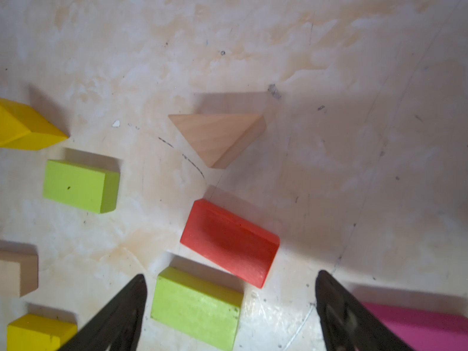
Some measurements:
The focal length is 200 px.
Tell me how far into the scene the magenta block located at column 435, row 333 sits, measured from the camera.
~9.9 cm
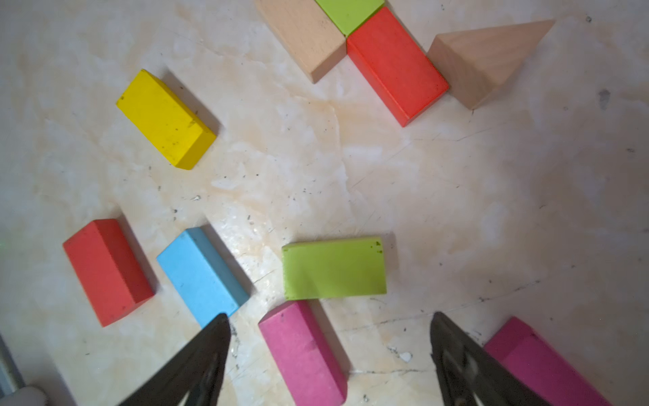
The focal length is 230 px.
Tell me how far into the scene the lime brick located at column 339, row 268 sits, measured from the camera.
~13.3 cm
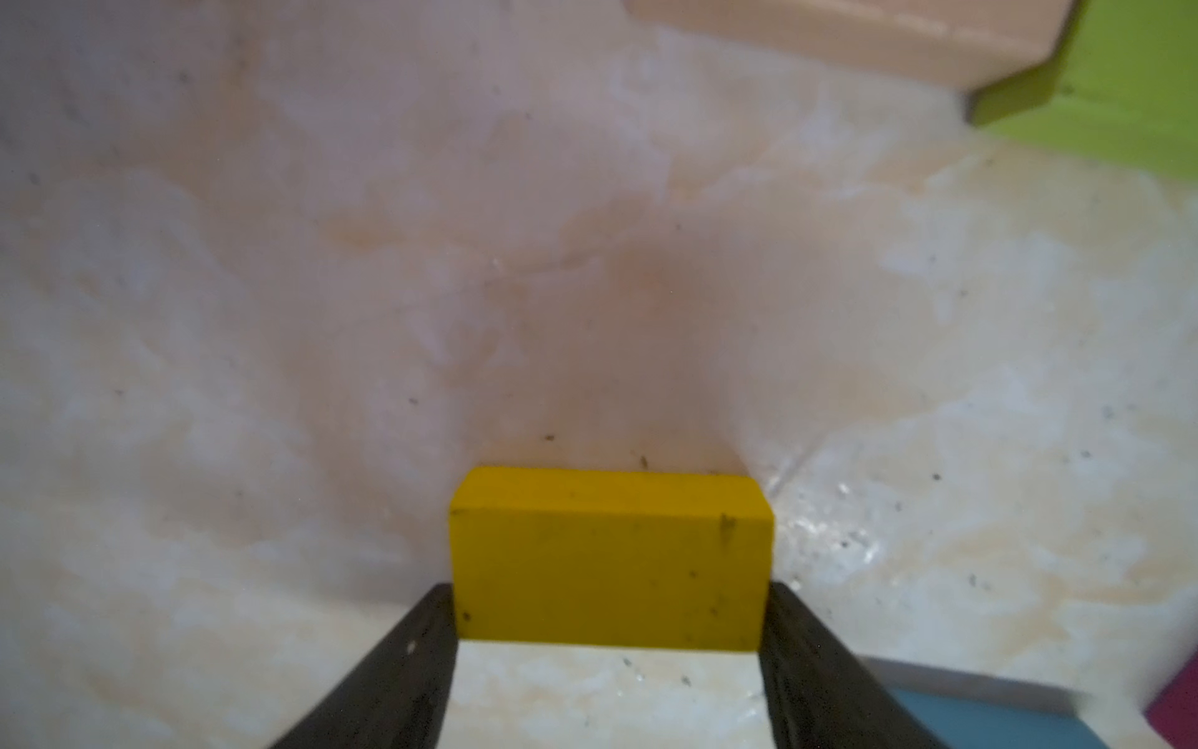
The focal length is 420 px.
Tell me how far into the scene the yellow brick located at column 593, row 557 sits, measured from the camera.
~7.9 cm
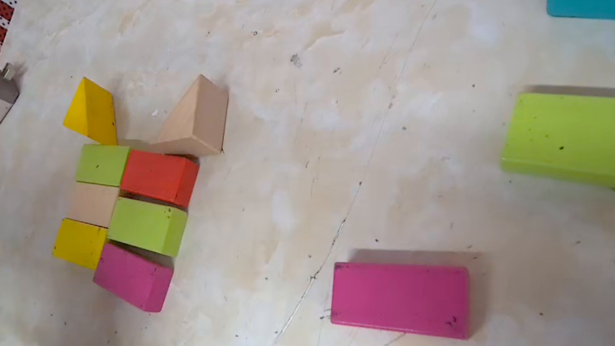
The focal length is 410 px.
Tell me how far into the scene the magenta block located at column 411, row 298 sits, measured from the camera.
~18.0 cm
